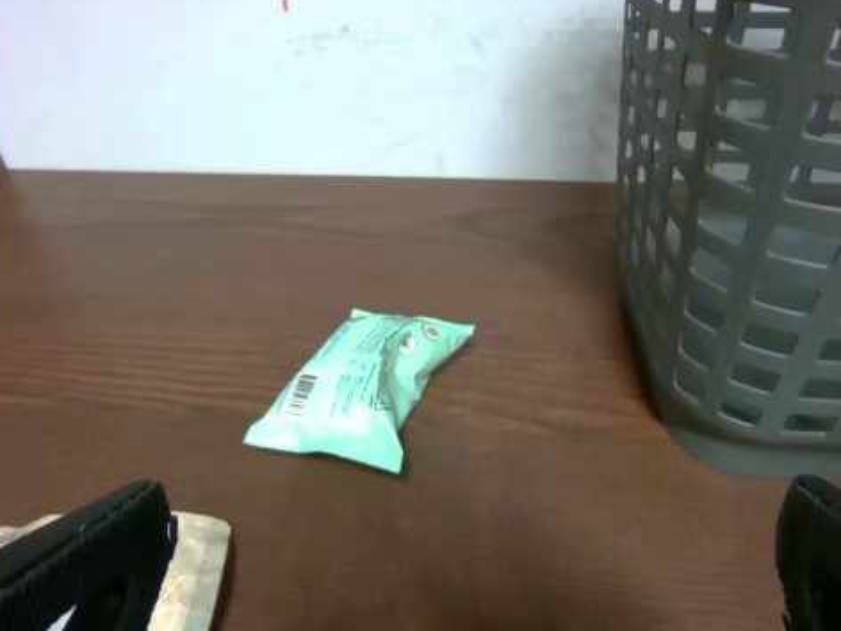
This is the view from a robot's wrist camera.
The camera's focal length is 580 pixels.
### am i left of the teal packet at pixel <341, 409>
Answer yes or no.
No

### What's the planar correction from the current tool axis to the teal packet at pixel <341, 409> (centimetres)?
5.2 left; 10.1 down

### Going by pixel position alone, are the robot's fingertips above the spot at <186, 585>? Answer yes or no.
Yes

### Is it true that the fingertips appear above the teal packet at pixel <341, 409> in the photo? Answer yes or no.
No

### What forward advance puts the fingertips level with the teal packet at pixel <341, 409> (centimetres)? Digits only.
17.1

